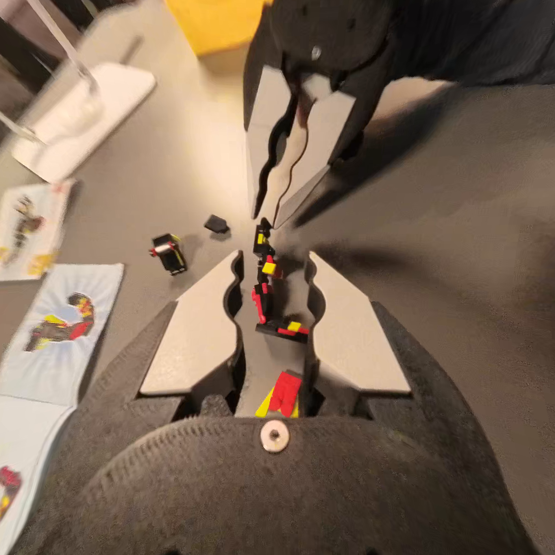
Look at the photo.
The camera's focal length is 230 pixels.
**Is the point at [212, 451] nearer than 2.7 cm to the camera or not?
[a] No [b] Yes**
a

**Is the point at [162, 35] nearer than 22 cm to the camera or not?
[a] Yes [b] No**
b

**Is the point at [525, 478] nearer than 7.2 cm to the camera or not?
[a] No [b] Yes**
a

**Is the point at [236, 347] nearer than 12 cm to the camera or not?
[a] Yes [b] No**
a

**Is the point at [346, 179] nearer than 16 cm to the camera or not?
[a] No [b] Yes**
a

